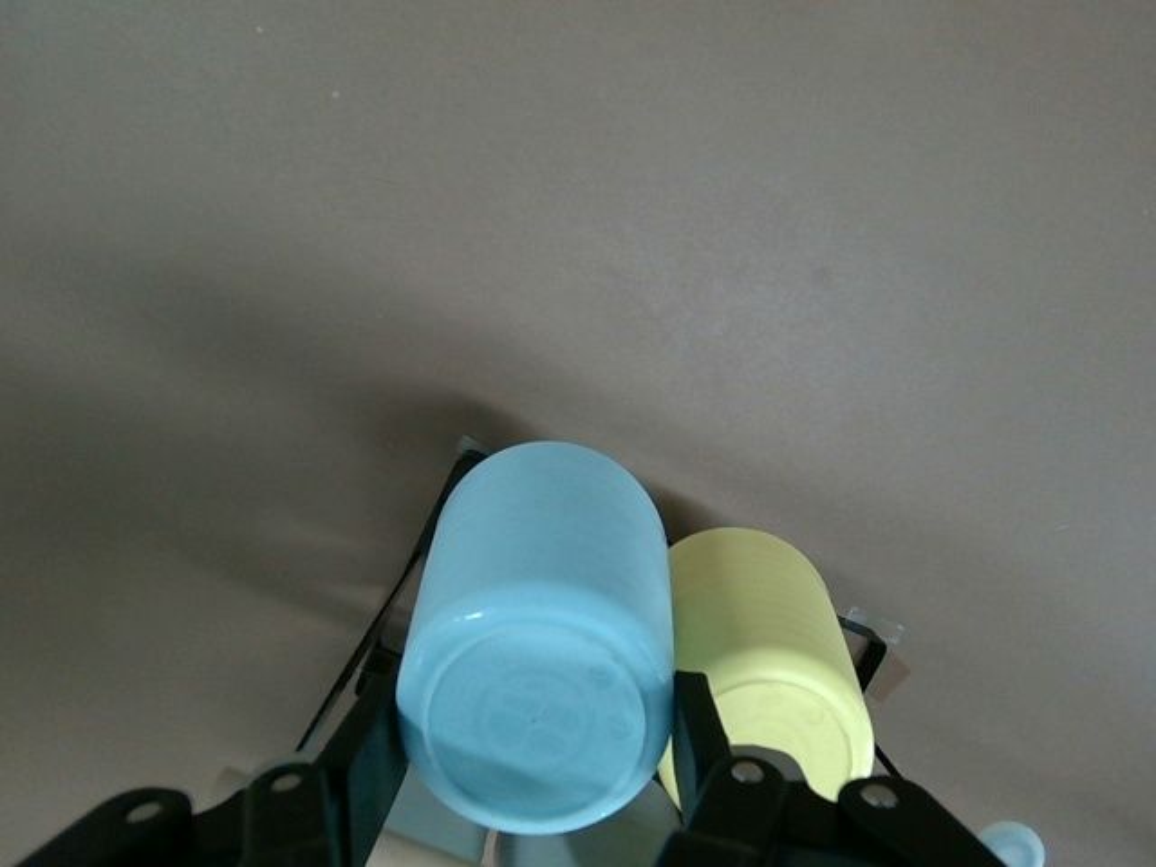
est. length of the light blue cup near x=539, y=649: 106 mm
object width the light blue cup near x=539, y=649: 56 mm
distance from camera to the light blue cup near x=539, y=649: 145 mm
